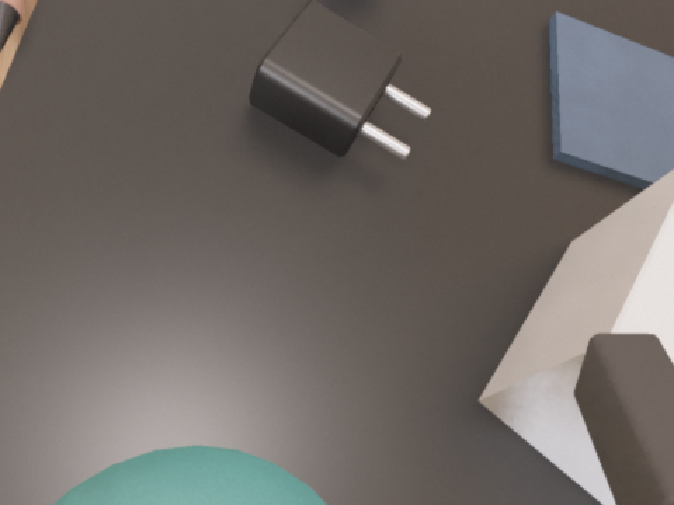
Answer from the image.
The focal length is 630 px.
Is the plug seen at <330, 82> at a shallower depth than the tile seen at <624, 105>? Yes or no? yes
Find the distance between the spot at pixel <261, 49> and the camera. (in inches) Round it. Roughly 8 inches.
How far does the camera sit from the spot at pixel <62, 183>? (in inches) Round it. Depth: 7 inches.
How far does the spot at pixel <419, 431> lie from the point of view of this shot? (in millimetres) Maybe 172 millimetres.
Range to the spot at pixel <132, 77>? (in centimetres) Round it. It's about 19 centimetres away.
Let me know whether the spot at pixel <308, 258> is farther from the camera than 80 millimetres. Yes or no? yes
